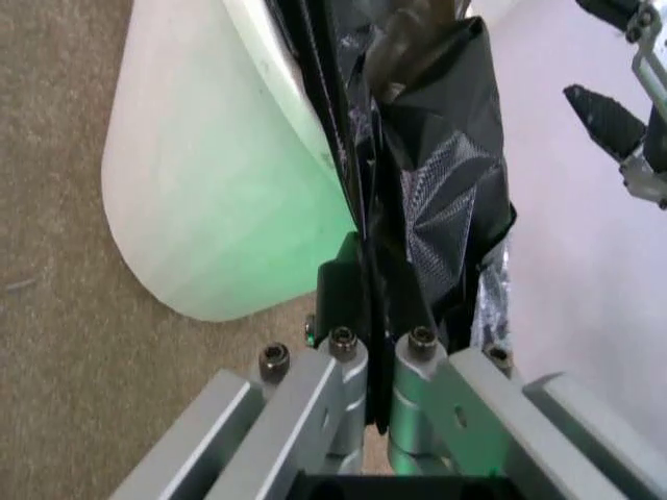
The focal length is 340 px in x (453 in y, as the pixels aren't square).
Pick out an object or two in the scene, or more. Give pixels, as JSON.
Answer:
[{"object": "pale green bin wall", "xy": [207, 188]}]

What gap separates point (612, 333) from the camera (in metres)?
0.515

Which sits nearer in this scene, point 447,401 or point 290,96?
point 447,401

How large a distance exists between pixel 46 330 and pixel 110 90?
187 mm

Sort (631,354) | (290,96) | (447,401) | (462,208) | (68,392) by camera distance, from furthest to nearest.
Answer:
(631,354) > (68,392) > (462,208) > (290,96) > (447,401)

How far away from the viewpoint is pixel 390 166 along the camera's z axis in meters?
0.128

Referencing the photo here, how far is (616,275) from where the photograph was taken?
20.34 inches

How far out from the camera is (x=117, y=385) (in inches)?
11.07

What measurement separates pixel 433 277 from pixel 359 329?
4.7cm

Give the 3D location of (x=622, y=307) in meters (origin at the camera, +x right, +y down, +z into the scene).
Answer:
(0.435, 0.060, 0.509)

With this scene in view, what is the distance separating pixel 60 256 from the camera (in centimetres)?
27.7

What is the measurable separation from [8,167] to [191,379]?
19.9 centimetres

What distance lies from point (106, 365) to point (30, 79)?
0.201m

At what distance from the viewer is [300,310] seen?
1.430 feet

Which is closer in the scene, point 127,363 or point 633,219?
point 127,363

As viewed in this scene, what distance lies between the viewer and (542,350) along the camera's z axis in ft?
1.907

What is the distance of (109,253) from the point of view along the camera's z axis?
0.988 ft

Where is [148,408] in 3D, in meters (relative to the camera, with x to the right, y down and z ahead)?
(-0.164, 0.101, 0.293)
